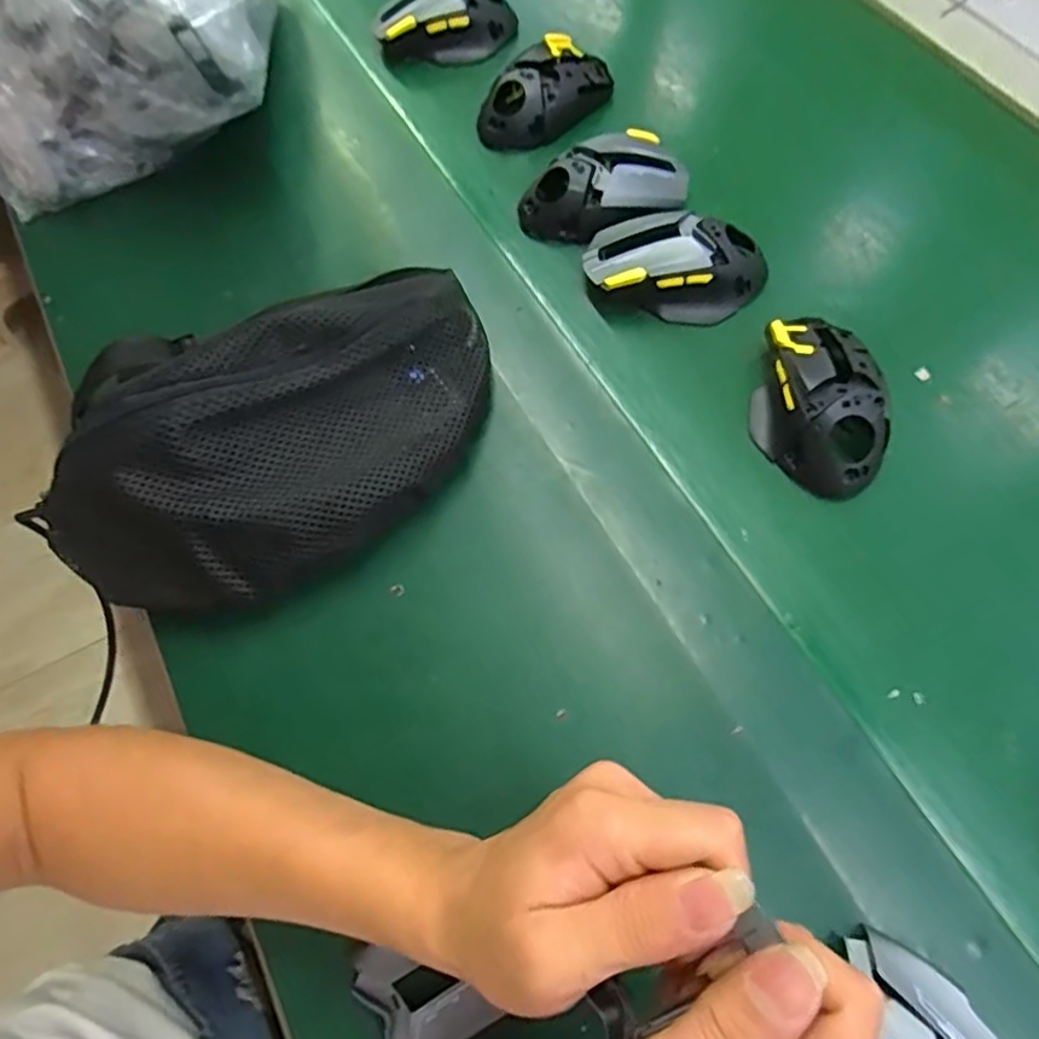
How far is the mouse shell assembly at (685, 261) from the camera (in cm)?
45.9
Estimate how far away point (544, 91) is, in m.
0.517
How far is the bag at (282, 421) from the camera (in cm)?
38.9
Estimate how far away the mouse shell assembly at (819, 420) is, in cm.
41.2
